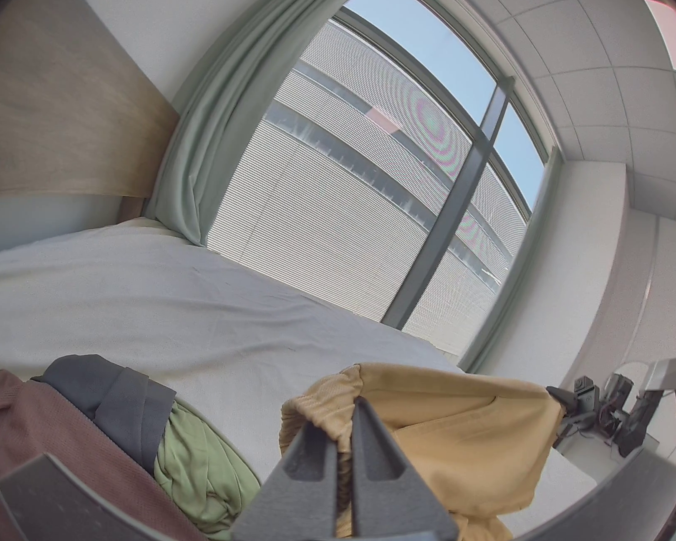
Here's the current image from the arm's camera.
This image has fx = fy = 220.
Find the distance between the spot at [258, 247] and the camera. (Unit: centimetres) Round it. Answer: roughly 110 cm
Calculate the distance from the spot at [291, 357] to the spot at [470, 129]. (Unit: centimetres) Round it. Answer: roughly 194 cm
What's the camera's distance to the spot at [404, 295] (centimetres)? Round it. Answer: roughly 147 cm
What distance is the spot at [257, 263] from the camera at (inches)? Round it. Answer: roughly 44 in
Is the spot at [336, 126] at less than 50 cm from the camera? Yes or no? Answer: no
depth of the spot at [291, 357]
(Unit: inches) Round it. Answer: roughly 18 in
